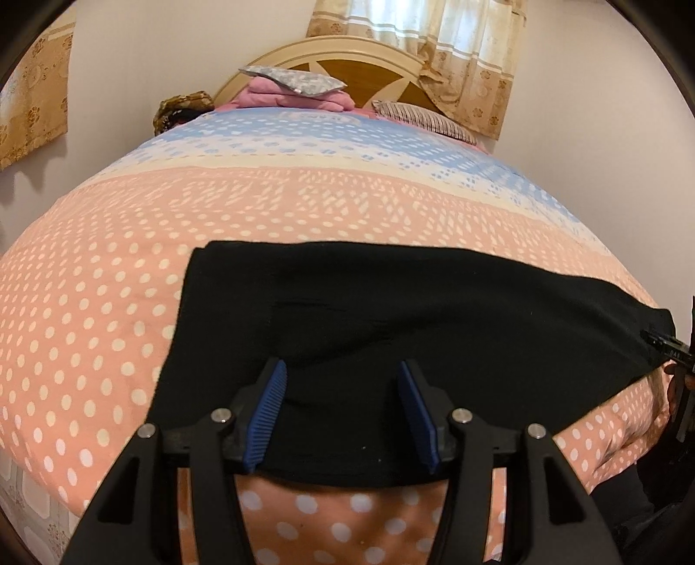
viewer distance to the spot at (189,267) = 14cm.
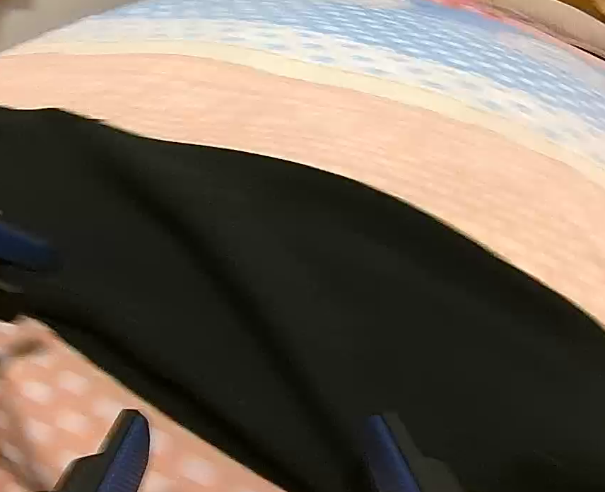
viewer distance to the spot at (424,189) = 27cm.
